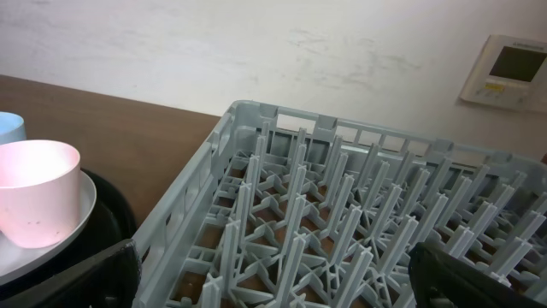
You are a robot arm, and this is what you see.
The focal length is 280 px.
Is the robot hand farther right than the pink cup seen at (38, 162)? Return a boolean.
True
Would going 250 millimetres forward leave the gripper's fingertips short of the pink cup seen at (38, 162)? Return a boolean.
False
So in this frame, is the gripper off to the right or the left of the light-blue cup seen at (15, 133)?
right
